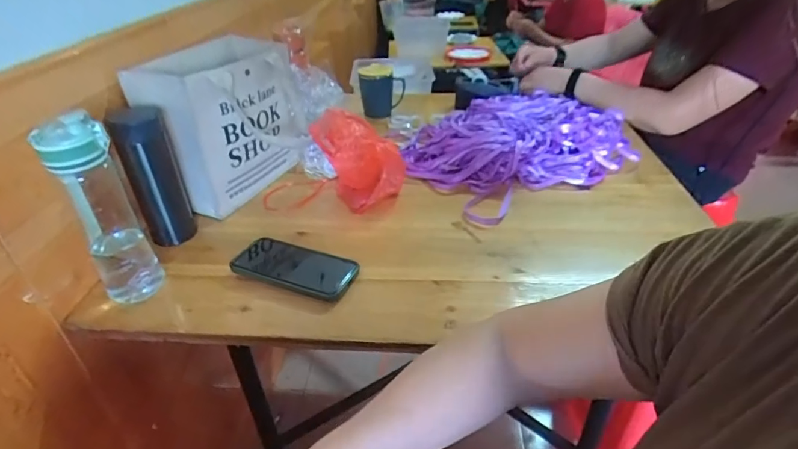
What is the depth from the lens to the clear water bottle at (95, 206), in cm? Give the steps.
Edge pixels: (56, 116), (149, 297)
Real size parallel to the image plane ≈ 24.3 cm
Size in pixels = √((149 - 56)² + (297 - 116)²) = 203 px
Focal length ≈ 460 px
Depth = focal length · real size / size in pixels = 460 · 24.3 / 203 = 55.1 cm
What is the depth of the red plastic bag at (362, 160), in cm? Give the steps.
Edge pixels: (333, 108), (378, 203)
Real size parallel to the image plane ≈ 17.2 cm
Size in pixels = √((378 - 333)² + (203 - 108)²) = 105 px
Depth = focal length · real size / size in pixels = 460 · 17.2 / 105 = 75.4 cm
